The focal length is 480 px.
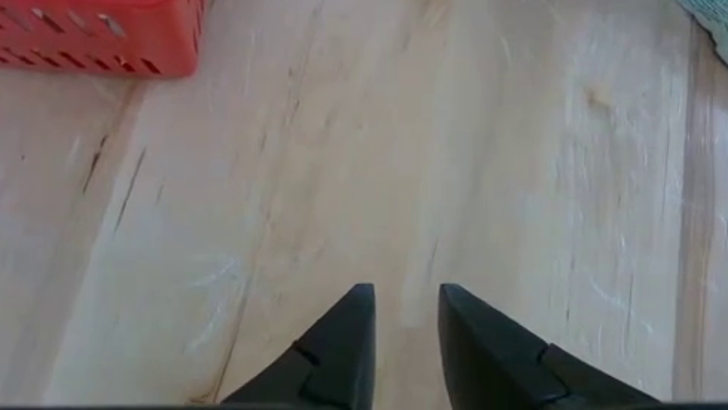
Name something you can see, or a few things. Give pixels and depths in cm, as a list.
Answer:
- bin (48, 17): 12.4 cm

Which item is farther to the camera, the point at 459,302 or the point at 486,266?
the point at 486,266

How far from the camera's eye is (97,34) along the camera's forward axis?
131 mm

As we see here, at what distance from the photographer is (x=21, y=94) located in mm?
148

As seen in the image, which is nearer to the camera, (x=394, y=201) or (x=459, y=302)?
(x=459, y=302)

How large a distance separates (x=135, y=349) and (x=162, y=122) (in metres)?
0.067

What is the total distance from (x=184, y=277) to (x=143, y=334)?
0.019 meters

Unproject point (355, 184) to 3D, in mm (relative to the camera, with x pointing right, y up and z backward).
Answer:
(-2, 6, -150)

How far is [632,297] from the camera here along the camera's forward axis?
0.148 metres

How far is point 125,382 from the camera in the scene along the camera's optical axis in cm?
13.0

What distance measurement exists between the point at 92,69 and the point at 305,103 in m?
0.064

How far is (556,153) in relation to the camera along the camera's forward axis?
0.522ft

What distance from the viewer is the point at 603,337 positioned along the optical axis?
144mm

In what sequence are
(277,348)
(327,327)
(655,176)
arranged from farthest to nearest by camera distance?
(655,176) > (277,348) > (327,327)

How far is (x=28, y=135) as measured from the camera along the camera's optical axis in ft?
0.476

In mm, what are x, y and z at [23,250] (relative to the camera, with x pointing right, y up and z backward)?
(-96, -13, -136)

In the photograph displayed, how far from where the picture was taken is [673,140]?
0.164 m

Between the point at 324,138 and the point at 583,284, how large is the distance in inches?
3.63
